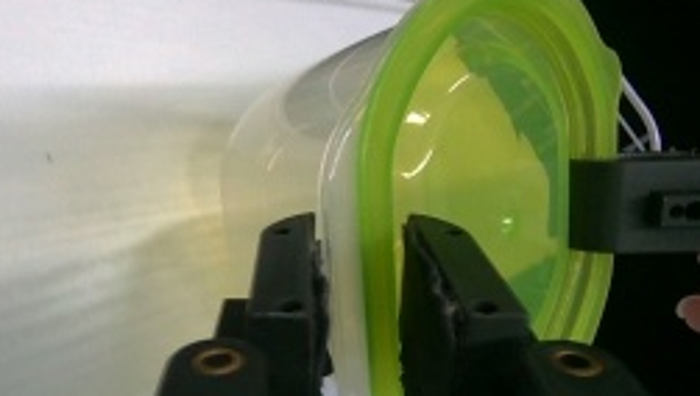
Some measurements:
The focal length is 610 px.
farther object (the surface at (15,101) | the surface at (402,57)) ... The surface at (15,101).
range to the surface at (283,57) ... 23.8cm.
camera-to-surface at (199,104) distance ... 19.9cm.
the surface at (469,51) depth estimate ... 15.2cm.
